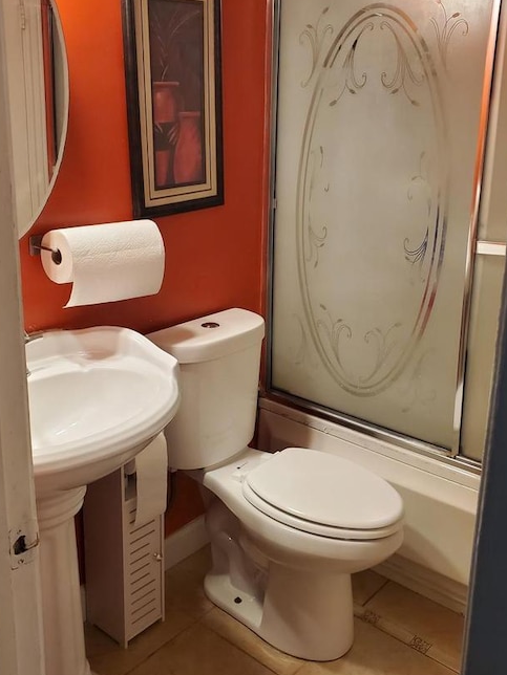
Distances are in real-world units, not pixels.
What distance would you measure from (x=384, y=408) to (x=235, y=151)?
3.03 feet

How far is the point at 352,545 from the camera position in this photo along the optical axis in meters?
1.82

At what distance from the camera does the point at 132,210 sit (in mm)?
1928

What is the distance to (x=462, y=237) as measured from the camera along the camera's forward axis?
194cm

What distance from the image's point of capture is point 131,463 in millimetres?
1863

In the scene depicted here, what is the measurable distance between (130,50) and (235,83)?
0.42m

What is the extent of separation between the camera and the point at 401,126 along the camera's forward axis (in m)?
1.98

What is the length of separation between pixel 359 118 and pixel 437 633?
5.01 feet

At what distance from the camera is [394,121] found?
6.52ft

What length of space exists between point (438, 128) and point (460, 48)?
0.68 feet

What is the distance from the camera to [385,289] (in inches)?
83.9

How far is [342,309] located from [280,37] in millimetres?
872

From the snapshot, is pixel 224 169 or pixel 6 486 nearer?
pixel 6 486

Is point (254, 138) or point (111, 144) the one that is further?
point (254, 138)

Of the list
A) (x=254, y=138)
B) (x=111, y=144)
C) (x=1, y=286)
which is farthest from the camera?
(x=254, y=138)

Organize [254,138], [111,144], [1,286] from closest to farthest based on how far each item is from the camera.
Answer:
[1,286] → [111,144] → [254,138]

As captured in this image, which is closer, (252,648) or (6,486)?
(6,486)

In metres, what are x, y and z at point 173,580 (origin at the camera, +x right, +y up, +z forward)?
(-0.26, -0.78, 2.33)

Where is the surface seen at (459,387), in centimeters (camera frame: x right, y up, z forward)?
(59, -14, 205)

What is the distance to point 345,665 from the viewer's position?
2.02 m

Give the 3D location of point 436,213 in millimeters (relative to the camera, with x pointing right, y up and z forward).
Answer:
(509, 347, 1971)

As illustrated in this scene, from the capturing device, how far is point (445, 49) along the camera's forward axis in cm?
185

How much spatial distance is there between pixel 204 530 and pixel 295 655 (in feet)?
1.85
